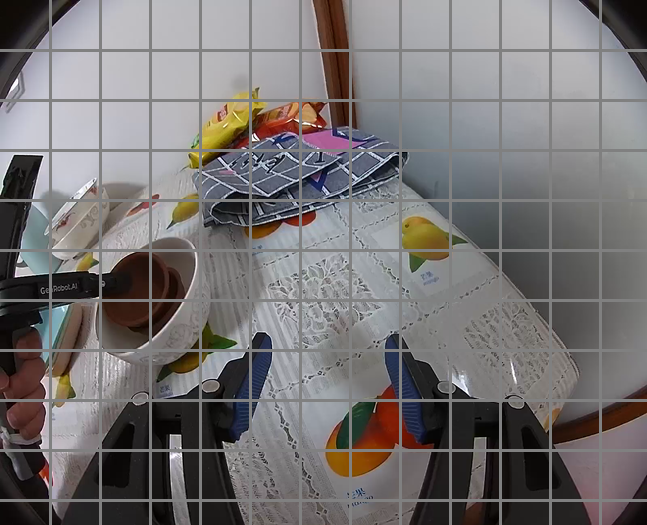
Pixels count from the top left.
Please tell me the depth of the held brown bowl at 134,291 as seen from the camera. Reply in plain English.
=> Maybe 18 centimeters.
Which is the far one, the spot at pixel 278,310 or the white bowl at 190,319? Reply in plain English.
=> The spot at pixel 278,310 is farther.
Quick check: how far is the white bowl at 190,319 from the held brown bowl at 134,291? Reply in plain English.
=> I'd say 8 centimeters.
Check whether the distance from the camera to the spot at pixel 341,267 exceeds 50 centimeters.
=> nope
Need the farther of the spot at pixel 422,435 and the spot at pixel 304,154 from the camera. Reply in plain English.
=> The spot at pixel 304,154 is further.
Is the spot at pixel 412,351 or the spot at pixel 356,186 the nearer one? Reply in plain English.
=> The spot at pixel 412,351 is nearer.
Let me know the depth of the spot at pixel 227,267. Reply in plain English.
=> Somewhere near 25 centimeters.
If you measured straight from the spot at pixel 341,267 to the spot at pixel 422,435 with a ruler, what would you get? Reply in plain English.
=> ~17 centimeters
